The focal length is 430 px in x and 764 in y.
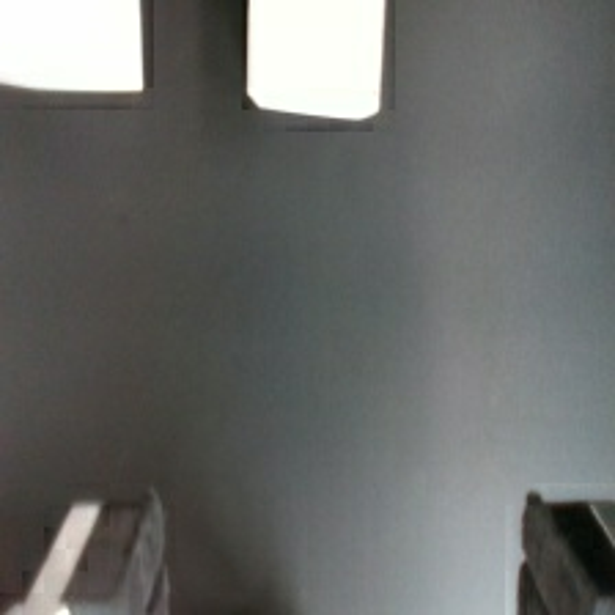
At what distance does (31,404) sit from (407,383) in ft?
0.39

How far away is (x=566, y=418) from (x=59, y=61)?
0.16m

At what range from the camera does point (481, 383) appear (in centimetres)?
14.1

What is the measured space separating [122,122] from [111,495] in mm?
65

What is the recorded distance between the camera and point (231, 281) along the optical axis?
13.4 cm

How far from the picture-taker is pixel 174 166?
129 millimetres

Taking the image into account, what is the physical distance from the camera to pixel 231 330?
13.5 centimetres

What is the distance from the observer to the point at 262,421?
13.9 cm

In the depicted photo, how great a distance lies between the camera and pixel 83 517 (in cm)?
7.5

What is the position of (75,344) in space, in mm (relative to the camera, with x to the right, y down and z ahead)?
(-72, 7, 133)

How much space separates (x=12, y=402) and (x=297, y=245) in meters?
0.09

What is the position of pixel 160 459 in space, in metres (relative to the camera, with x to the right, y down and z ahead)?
(-0.048, 0.028, 0.138)

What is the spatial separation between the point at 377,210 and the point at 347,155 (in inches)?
0.53

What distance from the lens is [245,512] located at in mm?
141

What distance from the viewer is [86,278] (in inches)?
5.16

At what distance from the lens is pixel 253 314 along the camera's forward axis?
0.443 ft

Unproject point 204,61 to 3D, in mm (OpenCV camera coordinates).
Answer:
(-31, -39, 126)

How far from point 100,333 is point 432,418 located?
105 millimetres
